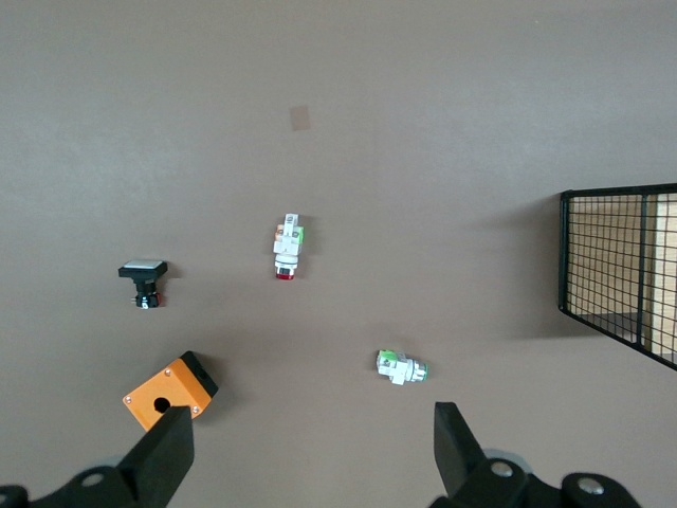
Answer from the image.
Operator: For this image, determine the depth of the spot at pixel (65, 256). Give it in cm.
Robot: 55.5 cm
Operator: What's the depth to the spot at pixel (457, 256)? Give it in cm.
Robot: 53.6 cm
Operator: I want to know how far the spot at pixel (170, 53) is from the camera. Give it in cm.
Robot: 51.3 cm
Operator: Estimate the distance from the camera to the spot at pixel (234, 260). Give it in cm.
Robot: 54.7 cm
Operator: Under 30 cm from the camera, the spot at pixel (179, 246)? Answer yes or no.
Robot: no
Operator: Need depth of the spot at pixel (611, 362) from the camera. Give it in cm.
Robot: 54.7 cm
Operator: For this image, determine the depth of the spot at pixel (105, 326). Give it in cm.
Robot: 56.6 cm
